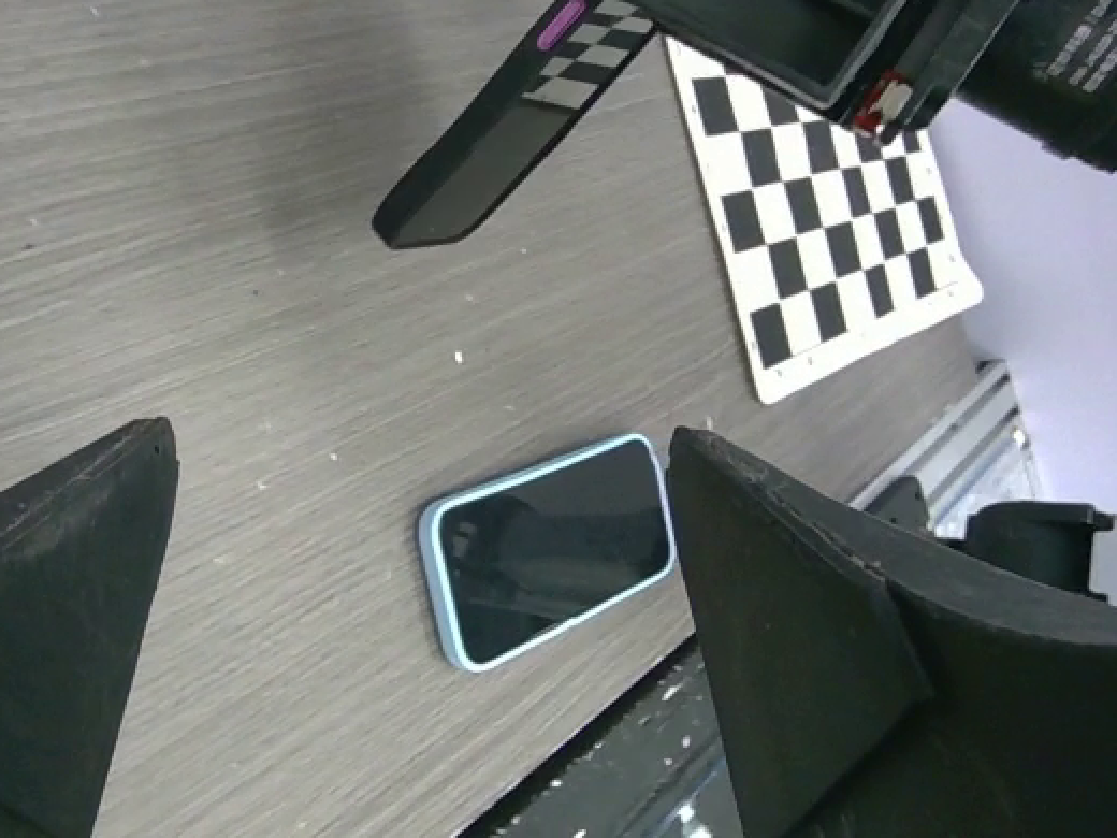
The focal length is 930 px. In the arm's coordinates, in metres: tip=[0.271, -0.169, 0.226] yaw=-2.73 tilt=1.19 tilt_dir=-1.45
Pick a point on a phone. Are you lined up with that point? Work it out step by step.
Phone: at (544, 542)
Going straight down, the gripper lands at: (51, 488)
Gap right in the image ~ 0.219 m
Gap up in the image ~ -0.018 m
Image right, in the arm's axes = (cos(yaw), sin(yaw)) = (cos(-2.73), sin(-2.73)) = (-0.916, -0.400)
Image up, in the arm's axes = (-sin(yaw), cos(yaw)) = (0.400, -0.916)
Move = gap right * image right + gap up * image up = 0.219 * (-0.916, -0.400) + (-0.018) * (0.400, -0.916) = (-0.208, -0.071) m
Target = tip + move = (0.271, -0.169) + (-0.208, -0.071) = (0.063, -0.240) m
Length of the move = sqrt((-0.208)**2 + (-0.071)**2) = 0.220 m
Lined up (within 0.02 m)? 0.220 >= 0.02, so no
